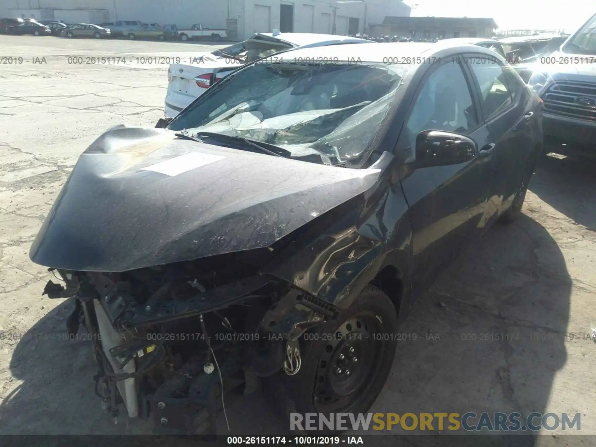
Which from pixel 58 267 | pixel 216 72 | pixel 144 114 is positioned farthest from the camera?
pixel 144 114

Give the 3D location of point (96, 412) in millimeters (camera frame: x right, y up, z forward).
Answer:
(-1095, -1029, 2529)

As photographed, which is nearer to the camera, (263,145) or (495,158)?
(263,145)

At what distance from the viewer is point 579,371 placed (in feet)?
9.53

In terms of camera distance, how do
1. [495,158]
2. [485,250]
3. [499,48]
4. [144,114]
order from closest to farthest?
[495,158] → [485,250] → [144,114] → [499,48]

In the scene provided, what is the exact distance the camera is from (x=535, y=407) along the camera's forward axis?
263 centimetres

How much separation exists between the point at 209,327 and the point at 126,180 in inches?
32.5

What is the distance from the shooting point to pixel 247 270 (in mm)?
2062

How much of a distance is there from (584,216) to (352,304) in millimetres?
4186

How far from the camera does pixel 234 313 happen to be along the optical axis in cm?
215

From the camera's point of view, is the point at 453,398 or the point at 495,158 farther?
the point at 495,158

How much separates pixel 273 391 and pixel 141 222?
3.20ft

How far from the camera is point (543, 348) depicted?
3.10 m

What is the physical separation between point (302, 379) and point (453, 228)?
1.50 metres

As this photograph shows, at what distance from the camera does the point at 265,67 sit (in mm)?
3623

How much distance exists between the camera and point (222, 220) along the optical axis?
1.91 meters

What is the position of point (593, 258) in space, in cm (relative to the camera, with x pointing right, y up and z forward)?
(270, -32, 425)

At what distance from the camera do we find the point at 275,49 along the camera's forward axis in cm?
750

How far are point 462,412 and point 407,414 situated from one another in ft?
1.03

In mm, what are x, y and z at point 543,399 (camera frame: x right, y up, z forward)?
(1417, -1016, 2686)

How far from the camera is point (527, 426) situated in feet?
8.23

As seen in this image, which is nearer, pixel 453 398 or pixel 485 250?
pixel 453 398

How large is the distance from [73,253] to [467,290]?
116 inches
